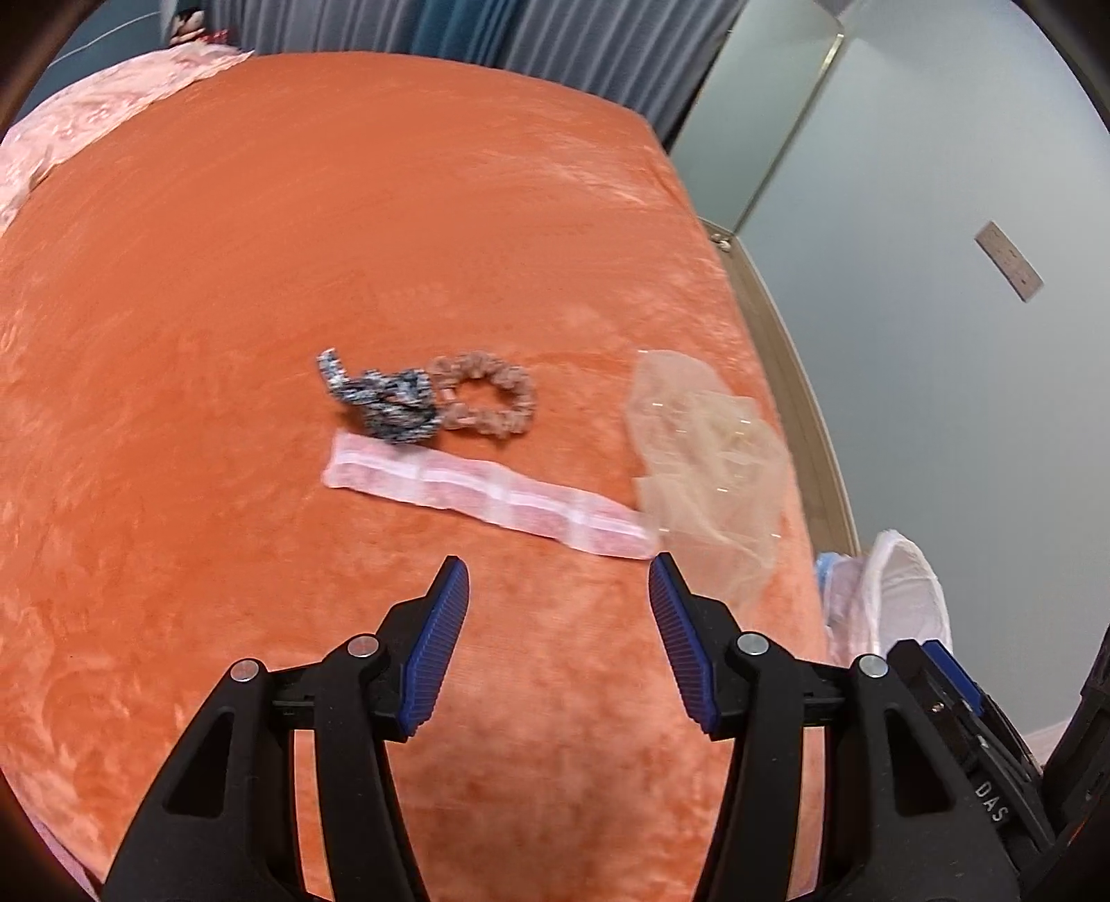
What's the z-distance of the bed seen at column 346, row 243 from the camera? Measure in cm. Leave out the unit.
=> 33.6
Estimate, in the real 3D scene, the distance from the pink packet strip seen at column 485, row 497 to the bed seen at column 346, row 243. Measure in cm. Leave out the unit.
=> 28.4
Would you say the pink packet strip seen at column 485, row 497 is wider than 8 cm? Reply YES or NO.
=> NO
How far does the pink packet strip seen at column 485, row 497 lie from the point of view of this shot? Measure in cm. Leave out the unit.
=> 25.8
